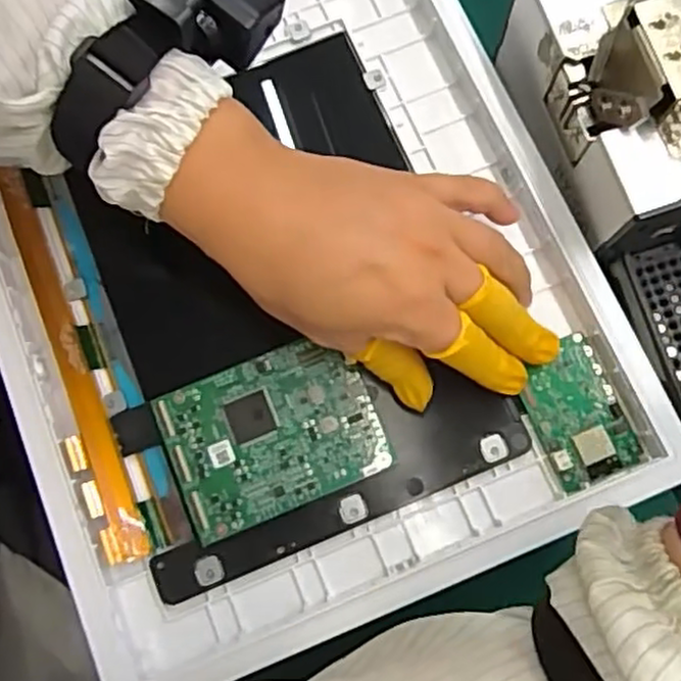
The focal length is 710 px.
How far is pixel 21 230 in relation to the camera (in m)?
0.347

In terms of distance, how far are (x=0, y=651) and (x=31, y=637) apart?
0.020m

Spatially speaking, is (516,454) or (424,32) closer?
(516,454)

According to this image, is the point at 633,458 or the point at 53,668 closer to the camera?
the point at 633,458

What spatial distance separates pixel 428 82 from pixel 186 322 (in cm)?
20.2

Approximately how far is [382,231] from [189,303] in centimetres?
20.1

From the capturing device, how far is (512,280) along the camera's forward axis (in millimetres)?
312

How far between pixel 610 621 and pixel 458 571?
0.327ft

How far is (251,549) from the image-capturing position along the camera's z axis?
32.1 cm

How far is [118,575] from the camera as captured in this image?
0.321m

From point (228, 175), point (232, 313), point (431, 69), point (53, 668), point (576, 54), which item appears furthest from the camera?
point (53, 668)

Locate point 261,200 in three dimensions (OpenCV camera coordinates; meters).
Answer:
(-0.030, -0.053, 0.270)

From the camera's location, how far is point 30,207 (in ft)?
1.147

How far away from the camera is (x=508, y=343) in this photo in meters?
0.312

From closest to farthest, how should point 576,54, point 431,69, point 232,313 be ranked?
point 576,54, point 431,69, point 232,313

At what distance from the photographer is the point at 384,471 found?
0.324 metres

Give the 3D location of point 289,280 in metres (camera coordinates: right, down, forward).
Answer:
(-0.020, -0.024, 0.279)

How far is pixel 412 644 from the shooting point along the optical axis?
269mm

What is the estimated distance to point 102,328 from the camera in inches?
13.64

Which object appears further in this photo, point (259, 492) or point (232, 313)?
point (232, 313)

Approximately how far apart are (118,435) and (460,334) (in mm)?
164

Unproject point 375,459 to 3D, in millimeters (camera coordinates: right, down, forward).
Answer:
(15, 54, 324)

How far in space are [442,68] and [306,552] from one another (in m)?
0.252
